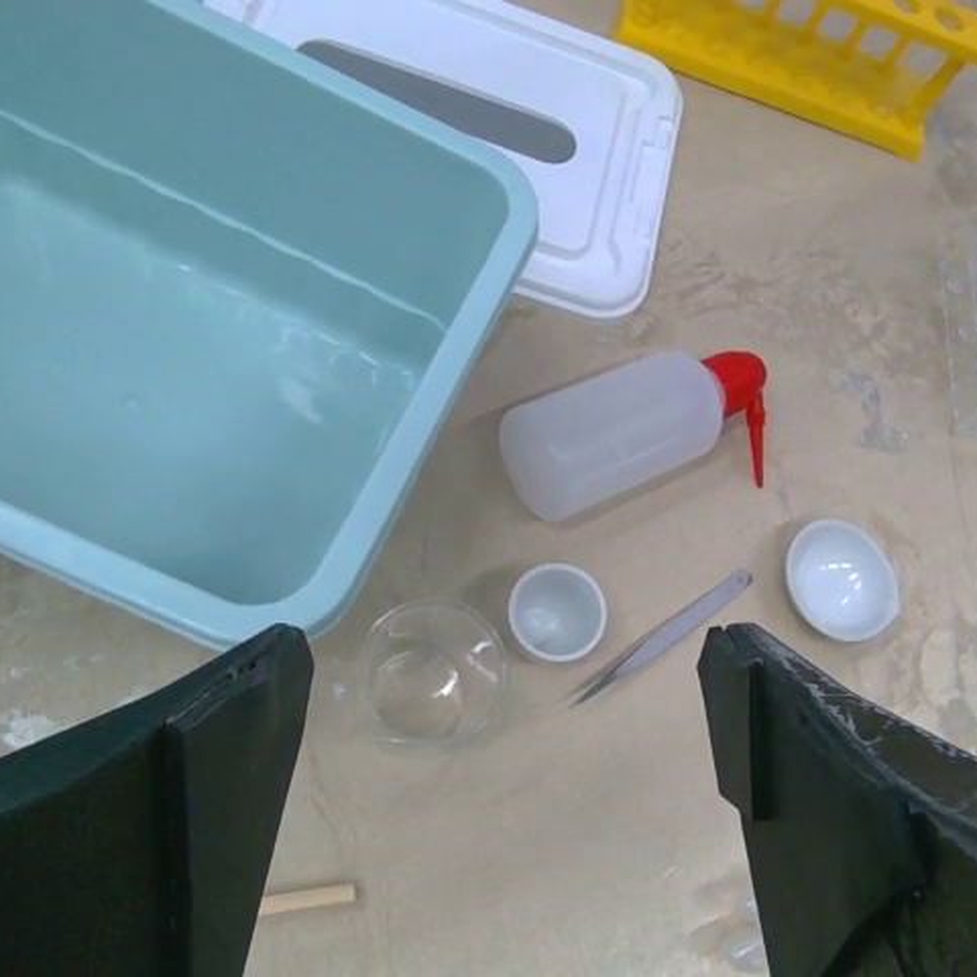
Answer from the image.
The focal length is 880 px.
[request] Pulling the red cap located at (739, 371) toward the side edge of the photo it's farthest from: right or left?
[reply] Left
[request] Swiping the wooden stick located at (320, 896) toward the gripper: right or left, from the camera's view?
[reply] Right
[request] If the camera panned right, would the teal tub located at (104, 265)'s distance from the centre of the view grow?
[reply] Yes
